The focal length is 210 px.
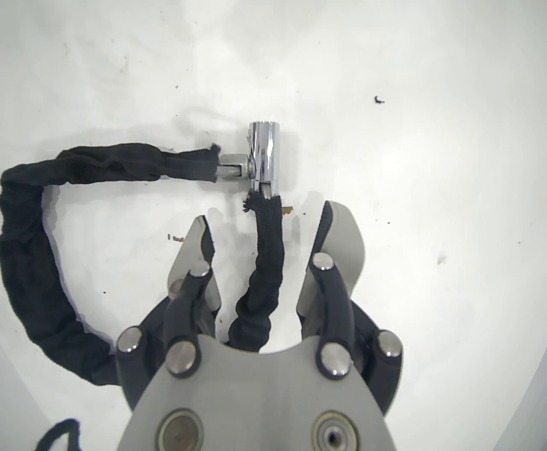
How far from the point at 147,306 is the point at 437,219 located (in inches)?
9.30

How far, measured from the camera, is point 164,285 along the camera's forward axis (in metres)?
0.158

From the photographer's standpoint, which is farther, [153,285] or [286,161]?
[153,285]

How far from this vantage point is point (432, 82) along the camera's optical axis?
12.3cm

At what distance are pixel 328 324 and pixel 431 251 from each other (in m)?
0.147

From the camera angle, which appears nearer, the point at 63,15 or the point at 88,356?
the point at 63,15

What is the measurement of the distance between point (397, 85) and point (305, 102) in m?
0.062

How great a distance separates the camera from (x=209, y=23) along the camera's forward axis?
11.5cm

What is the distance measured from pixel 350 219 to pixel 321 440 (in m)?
0.076

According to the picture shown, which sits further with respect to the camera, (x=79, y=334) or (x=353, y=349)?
(x=79, y=334)

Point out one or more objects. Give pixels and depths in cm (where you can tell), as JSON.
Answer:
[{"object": "black fabric-sleeved chain", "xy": [25, 240]}, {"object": "lock", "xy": [265, 156], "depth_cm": 11.6}]

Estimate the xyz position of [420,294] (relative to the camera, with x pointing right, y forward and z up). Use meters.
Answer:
(0.135, 0.164, -0.064)

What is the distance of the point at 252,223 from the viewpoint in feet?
0.480

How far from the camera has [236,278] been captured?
0.157m

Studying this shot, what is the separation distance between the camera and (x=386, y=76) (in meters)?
0.122

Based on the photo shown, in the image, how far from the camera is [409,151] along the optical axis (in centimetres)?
13.4

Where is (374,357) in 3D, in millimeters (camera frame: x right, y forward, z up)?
(34, 59, -42)

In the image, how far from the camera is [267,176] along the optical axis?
4.64 inches
